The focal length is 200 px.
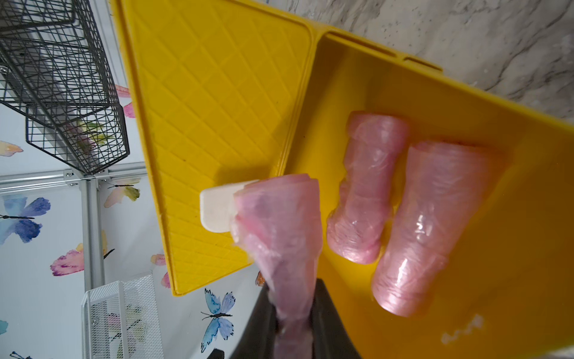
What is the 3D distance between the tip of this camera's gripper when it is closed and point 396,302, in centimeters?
7.7

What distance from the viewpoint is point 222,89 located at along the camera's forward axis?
3.78 inches

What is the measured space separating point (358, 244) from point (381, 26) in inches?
8.46

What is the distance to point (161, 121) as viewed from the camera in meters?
0.091

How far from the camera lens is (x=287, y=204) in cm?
7.6

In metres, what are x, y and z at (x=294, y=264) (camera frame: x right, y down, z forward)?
(0.002, 0.031, 0.077)

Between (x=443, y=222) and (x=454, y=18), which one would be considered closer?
(x=443, y=222)

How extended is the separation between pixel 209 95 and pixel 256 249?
69mm

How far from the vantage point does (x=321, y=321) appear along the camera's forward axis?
0.067 meters

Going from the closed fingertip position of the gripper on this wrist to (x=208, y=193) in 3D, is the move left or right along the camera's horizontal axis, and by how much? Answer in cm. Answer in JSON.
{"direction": "left", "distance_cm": 4.5}

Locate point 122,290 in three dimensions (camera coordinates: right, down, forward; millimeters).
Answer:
(-322, 203, 389)

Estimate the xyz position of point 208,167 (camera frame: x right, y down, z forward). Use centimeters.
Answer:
(-4.6, -0.6, 11.5)

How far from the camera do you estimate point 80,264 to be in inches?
19.82

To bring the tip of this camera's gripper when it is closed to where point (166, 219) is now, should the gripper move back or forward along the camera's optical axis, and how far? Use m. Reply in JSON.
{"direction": "forward", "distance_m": 0.026}

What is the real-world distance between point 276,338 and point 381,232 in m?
0.098

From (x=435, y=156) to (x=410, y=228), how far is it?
3.9 centimetres

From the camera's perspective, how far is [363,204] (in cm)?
13.5

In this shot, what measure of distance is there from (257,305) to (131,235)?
2.185 feet

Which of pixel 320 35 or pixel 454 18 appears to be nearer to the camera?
pixel 320 35

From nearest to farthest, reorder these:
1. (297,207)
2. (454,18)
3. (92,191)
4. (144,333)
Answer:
(297,207)
(454,18)
(144,333)
(92,191)

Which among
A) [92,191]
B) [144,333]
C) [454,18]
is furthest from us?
[92,191]

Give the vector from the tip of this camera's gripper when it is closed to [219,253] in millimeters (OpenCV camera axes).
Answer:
(-55, 5, 63)

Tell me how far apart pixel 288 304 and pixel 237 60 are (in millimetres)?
99

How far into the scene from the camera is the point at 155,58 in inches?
3.06

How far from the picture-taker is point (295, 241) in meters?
0.077

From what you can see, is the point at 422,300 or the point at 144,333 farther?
the point at 144,333

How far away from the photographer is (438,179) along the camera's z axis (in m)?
0.099
